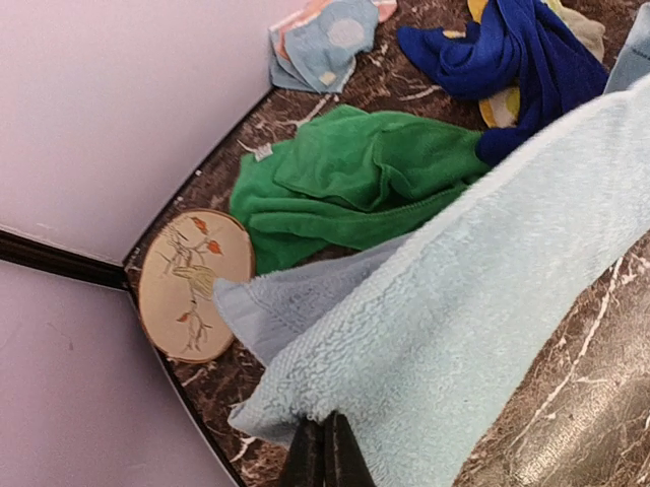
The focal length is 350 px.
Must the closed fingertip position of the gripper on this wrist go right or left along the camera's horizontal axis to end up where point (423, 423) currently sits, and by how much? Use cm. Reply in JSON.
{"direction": "right", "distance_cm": 3.5}

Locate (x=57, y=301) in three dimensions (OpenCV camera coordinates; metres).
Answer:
(-0.369, 0.082, 0.398)

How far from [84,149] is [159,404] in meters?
0.361

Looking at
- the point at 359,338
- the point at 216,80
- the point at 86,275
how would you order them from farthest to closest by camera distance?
the point at 86,275, the point at 216,80, the point at 359,338

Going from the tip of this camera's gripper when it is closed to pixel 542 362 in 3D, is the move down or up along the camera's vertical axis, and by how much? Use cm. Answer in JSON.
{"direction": "down", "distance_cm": 5.6}

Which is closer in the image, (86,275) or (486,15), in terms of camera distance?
(486,15)

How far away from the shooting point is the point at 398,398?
4.08 inches

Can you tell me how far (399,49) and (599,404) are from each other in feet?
1.585

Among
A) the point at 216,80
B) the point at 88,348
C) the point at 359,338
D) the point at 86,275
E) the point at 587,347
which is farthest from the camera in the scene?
the point at 86,275

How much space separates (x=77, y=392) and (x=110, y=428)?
0.058 m

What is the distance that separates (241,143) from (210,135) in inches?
2.56

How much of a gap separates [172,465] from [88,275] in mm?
330

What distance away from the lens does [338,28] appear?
37.2cm

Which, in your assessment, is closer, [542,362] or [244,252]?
[542,362]

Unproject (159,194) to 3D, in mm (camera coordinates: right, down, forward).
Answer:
(-249, -80, 514)

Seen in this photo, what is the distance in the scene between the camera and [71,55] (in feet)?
0.952

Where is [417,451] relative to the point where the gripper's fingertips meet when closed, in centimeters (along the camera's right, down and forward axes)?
(3.4, 2.1, 1.5)

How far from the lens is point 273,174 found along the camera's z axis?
0.430 metres

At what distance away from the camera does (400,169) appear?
0.341 metres

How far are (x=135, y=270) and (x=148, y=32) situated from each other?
352mm

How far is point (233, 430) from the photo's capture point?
366 millimetres

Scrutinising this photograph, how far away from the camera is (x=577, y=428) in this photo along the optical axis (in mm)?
231

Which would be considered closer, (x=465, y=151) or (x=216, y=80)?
(x=465, y=151)

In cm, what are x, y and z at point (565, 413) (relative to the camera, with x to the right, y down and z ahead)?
(23.2, 15.7, 24.1)

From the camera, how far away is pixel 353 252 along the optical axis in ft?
1.200

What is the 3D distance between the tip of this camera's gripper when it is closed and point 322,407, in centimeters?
1.0

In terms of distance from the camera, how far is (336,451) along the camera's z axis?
0.071 metres
